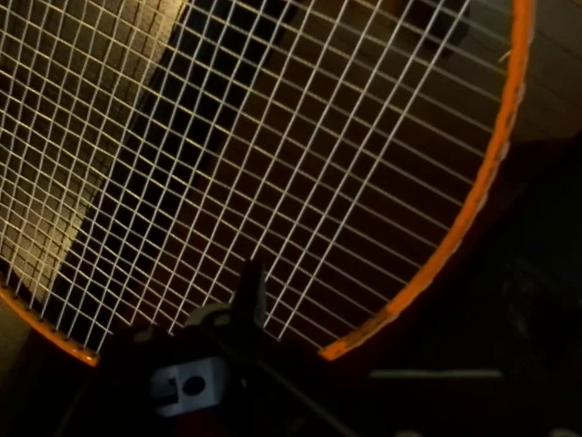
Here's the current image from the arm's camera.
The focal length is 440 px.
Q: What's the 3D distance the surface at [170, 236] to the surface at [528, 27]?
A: Straight line: 6.8 inches.
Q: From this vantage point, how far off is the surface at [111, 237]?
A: The depth is 9.3 inches.
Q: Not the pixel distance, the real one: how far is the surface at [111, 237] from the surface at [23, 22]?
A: Roughly 4.6 inches.
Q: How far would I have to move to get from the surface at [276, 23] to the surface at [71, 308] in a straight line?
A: ~7.5 inches
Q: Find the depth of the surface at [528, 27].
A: Around 5.5 inches.
